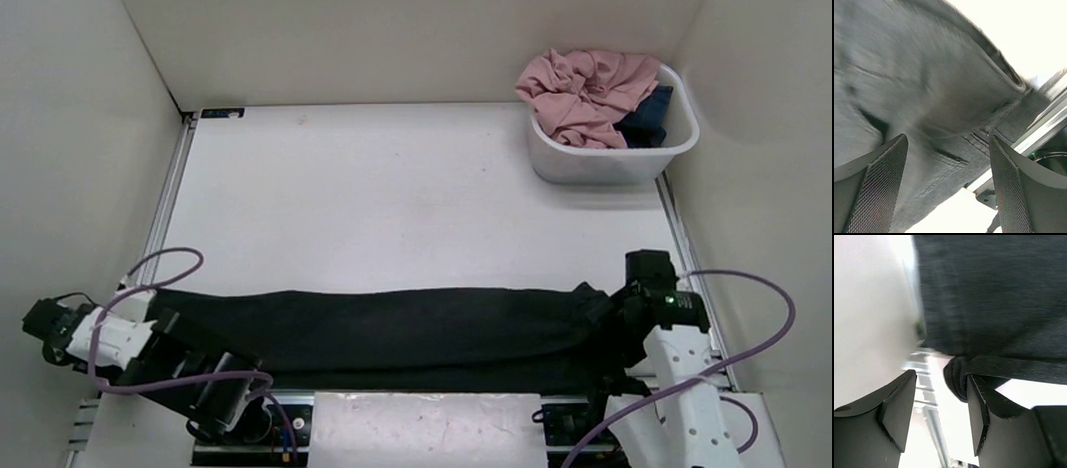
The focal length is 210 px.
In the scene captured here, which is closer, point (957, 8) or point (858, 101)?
point (957, 8)

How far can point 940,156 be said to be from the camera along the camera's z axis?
234mm

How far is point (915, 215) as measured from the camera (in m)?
0.316

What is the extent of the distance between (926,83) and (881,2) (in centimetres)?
7.5

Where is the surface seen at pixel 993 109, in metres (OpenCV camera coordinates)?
(0.041, -0.007, 0.198)

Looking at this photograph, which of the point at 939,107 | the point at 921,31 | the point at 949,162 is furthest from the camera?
the point at 949,162

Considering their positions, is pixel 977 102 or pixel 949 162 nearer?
pixel 977 102

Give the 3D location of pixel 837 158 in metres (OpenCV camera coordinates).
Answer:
(-0.135, 0.051, 0.254)

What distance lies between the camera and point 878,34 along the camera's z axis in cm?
18.3

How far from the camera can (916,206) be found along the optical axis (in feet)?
0.987

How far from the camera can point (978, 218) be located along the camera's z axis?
0.297m

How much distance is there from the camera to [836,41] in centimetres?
19.1

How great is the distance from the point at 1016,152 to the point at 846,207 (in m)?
0.079

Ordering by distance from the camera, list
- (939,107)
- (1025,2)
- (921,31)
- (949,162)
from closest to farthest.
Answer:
(1025,2) → (921,31) → (939,107) → (949,162)

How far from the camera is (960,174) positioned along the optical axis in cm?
25.4

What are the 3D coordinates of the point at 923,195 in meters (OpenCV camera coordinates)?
(-0.037, 0.106, 0.283)

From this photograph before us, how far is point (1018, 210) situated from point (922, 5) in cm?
15.6

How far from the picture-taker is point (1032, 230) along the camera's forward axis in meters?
0.068

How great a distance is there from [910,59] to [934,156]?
10.7cm

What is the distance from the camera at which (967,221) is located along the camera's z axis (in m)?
0.306

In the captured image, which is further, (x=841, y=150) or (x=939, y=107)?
(x=841, y=150)

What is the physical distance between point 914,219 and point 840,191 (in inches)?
11.48

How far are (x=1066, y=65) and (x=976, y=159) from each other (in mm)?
131
